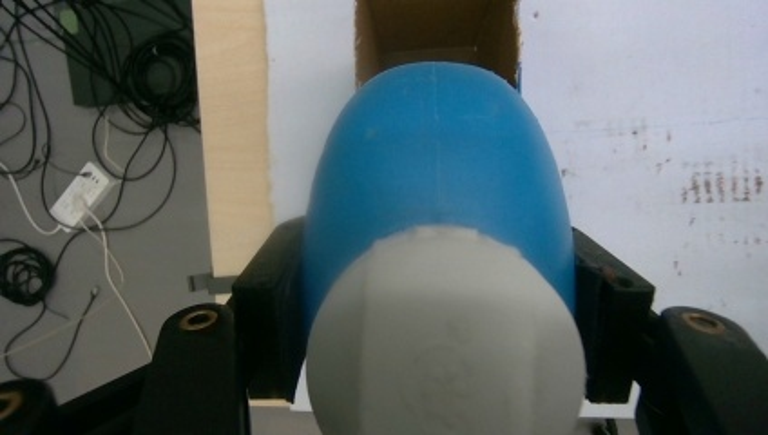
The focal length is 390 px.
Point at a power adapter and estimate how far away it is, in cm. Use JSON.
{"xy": [78, 193], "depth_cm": 117.8}
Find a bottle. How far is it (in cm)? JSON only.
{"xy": [439, 173], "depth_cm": 6.5}
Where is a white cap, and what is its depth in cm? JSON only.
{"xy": [444, 339], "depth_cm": 5.2}
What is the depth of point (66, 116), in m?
1.16
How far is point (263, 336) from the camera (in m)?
0.07
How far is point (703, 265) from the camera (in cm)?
38.6
